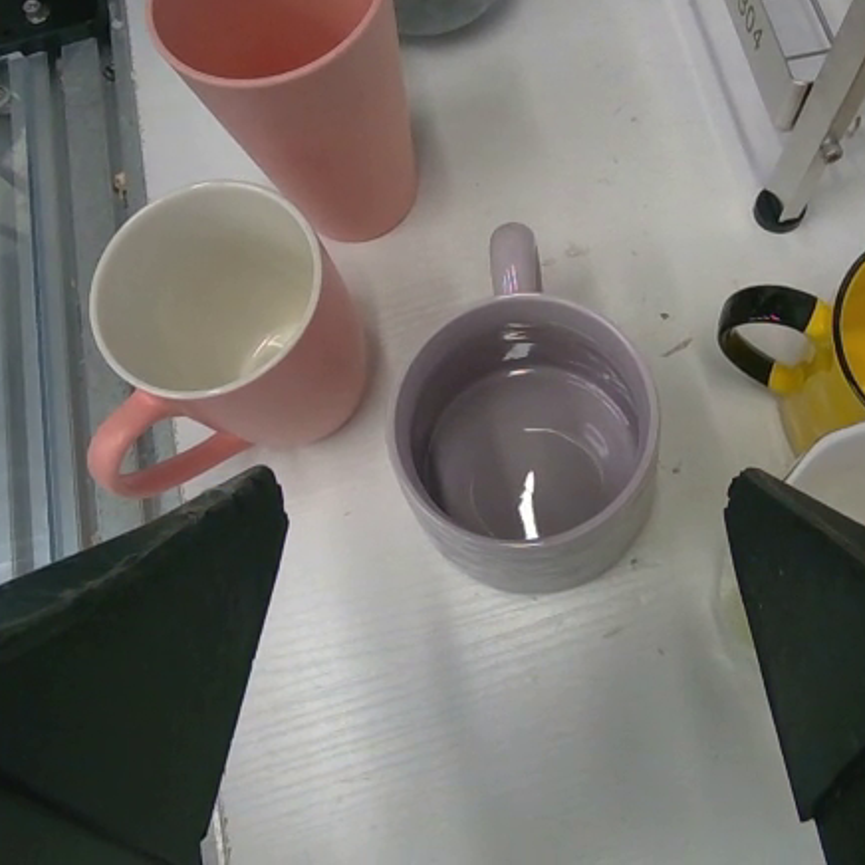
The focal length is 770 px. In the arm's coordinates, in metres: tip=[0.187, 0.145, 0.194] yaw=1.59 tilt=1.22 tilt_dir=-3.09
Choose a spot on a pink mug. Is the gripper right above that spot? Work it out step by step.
Pink mug: at (225, 314)
Going straight down, the gripper lands at: (535, 558)
Gap right in the picture ≈ -0.132 m
Gap up in the picture ≈ 0.106 m
Picture right, in the arm's axes = (cos(yaw), sin(yaw)) = (cos(1.59), sin(1.59)) = (-0.019, 1.000)
Picture up, in the arm's axes = (-sin(yaw), cos(yaw)) = (-1.000, -0.019)
Move = gap right · picture right + gap up · picture up = -0.132 · (-0.019, 1.000) + 0.106 · (-1.000, -0.019) = (-0.103, -0.134) m
Goal = tip + move = (0.187, 0.145) + (-0.103, -0.134) = (0.084, 0.011) m
Distance to move = √((-0.103)² + (-0.134)²) = 0.169 m
Lined up (within 0.02 m)? 0.169 ≥ 0.02, so no
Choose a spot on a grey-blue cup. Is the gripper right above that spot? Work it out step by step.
Grey-blue cup: at (524, 413)
Going straight down, the gripper lands at: (535, 558)
Gap right in the picture ≈ -0.008 m
Gap up in the picture ≈ 0.070 m
Picture right, in the arm's axes = (cos(yaw), sin(yaw)) = (cos(1.59), sin(1.59)) = (-0.019, 1.000)
Picture up, in the arm's axes = (-sin(yaw), cos(yaw)) = (-1.000, -0.019)
Move = gap right · picture right + gap up · picture up = -0.008 · (-0.019, 1.000) + 0.070 · (-1.000, -0.019) = (-0.070, -0.009) m
Goal = tip + move = (0.187, 0.145) + (-0.070, -0.009) = (0.117, 0.136) m
Distance to move = √((-0.070)² + (-0.009)²) = 0.071 m
Lined up (within 0.02 m)? 0.071 ≥ 0.02, so no
